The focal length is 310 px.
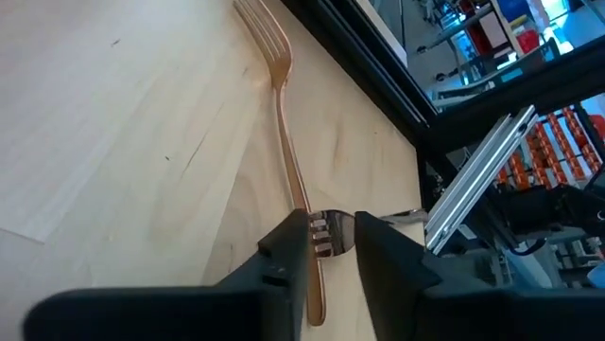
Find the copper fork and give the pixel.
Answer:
(291, 155)

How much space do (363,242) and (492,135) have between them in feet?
0.795

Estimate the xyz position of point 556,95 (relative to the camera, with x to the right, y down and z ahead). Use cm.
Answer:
(20.8, -6.5, 25.1)

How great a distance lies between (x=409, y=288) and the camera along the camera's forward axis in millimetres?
65

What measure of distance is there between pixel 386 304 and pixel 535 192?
430 mm

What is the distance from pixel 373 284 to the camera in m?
0.085

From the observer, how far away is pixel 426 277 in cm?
6.3

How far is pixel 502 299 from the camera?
0.040m

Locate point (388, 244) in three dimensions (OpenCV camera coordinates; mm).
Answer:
(21, 18, 78)

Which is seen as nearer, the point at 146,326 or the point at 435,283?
the point at 146,326

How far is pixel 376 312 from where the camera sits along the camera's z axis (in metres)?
0.084

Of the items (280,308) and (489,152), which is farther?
(489,152)

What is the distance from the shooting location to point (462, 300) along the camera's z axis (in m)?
0.048

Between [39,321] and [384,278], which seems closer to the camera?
[39,321]

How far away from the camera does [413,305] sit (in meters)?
0.063

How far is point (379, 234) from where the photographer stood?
8.4 cm

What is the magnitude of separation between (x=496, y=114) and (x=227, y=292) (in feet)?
1.032

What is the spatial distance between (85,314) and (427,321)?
0.182 feet
